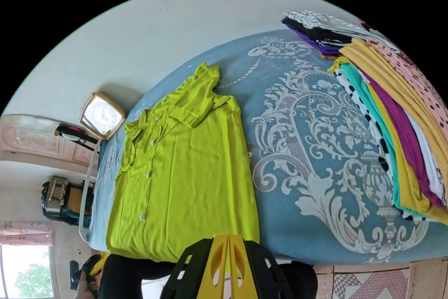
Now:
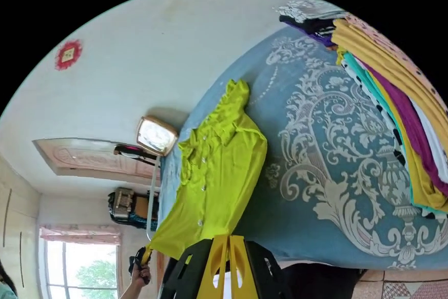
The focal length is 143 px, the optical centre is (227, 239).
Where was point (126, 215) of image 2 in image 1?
[58, 209]
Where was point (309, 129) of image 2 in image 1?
[290, 120]
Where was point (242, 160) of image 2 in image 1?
[203, 143]
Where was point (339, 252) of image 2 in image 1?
[323, 250]
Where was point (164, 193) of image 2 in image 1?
[101, 183]
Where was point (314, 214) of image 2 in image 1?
[296, 209]
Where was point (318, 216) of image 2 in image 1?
[301, 211]
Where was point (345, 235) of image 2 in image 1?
[330, 232]
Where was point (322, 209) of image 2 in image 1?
[306, 204]
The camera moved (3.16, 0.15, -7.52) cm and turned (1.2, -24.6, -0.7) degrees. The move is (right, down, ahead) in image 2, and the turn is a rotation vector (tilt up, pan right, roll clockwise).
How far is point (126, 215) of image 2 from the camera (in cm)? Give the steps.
Same point in image 1: (58, 209)
Lens distortion: too large to triangulate
Estimated depth ≈ 231.2 cm
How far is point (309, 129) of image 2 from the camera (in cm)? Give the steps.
Same point in image 1: (290, 120)
Lens distortion: too large to triangulate
Estimated depth ≈ 21.4 cm
